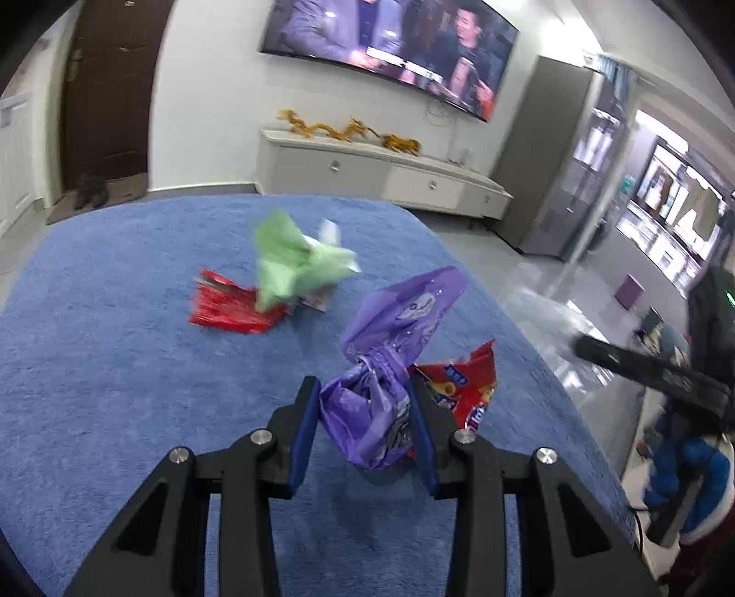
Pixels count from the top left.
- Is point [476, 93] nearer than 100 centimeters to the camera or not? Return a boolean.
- false
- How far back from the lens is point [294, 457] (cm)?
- approximately 6.8 centimeters
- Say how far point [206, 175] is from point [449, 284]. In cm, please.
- approximately 152.1 centimeters
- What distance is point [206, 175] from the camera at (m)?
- approximately 1.179 meters
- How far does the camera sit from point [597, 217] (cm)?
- approximately 206.9 centimeters
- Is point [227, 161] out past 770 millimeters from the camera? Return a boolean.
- true
